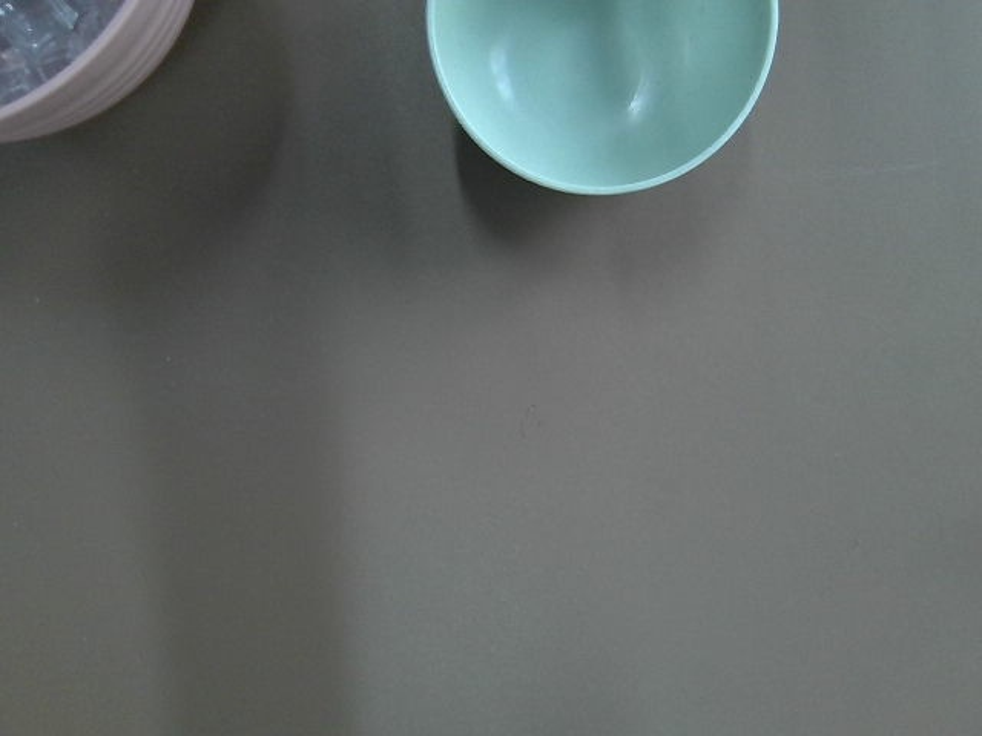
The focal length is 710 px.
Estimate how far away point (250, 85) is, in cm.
32.8
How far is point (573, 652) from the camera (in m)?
0.35
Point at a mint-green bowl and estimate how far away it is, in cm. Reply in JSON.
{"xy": [591, 95], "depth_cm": 32.6}
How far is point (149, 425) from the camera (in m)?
0.34
